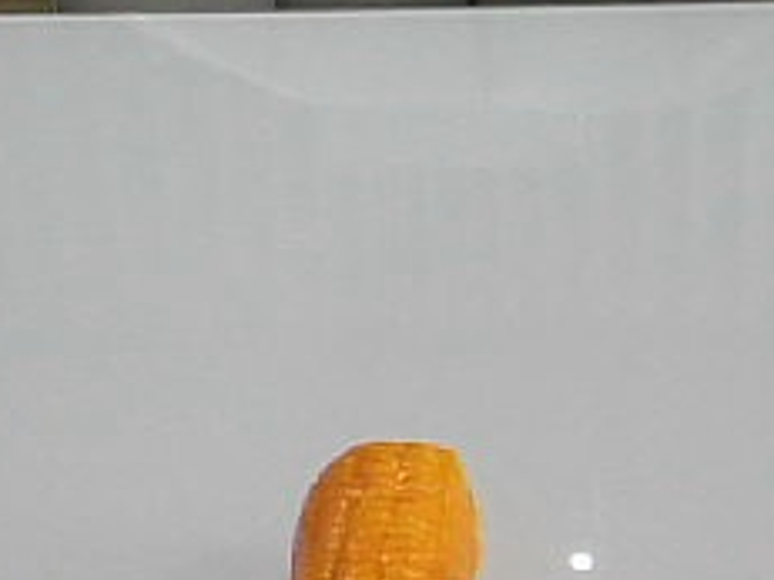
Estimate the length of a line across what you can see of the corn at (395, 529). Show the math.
True span: about 4.2 cm
Edges: (299, 529), (477, 529)
Apparent span = 477 - 299 = 178 px
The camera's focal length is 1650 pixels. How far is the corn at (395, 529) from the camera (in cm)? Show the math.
Distance = focal length * true span / apparent span = 1650 * 4.2 / 178 = 38.9 cm
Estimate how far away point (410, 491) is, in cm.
38.8
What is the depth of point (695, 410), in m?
0.507
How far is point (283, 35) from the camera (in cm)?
85.1
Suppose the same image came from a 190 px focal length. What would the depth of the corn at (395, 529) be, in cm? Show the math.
Distance = focal length * true span / apparent span = 190 * 4.2 / 178 = 4.5 cm
